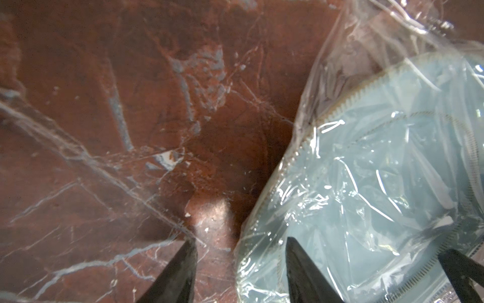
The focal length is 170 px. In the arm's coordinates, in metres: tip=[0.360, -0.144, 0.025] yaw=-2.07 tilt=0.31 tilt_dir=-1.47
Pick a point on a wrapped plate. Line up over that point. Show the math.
Wrapped plate: at (380, 170)
Spot straight below the gripper: (235, 228)
Gap right in the picture ≈ 0.091 m
Gap up in the picture ≈ 0.033 m
Picture right, in the arm's axes = (cos(yaw), sin(yaw)) = (cos(-2.07), sin(-2.07)) = (-0.479, -0.878)
Picture up, in the arm's axes = (-sin(yaw), cos(yaw)) = (0.878, -0.479)
Move = gap right × picture right + gap up × picture up = 0.091 × (-0.479, -0.878) + 0.033 × (0.878, -0.479) = (-0.015, -0.096) m
Goal = tip + move = (0.360, -0.144) + (-0.015, -0.096) = (0.345, -0.240) m
Distance to move = √((-0.015)² + (-0.096)²) = 0.097 m
Lined up before the move (within 0.02 m)? 0.097 ≥ 0.02, so no
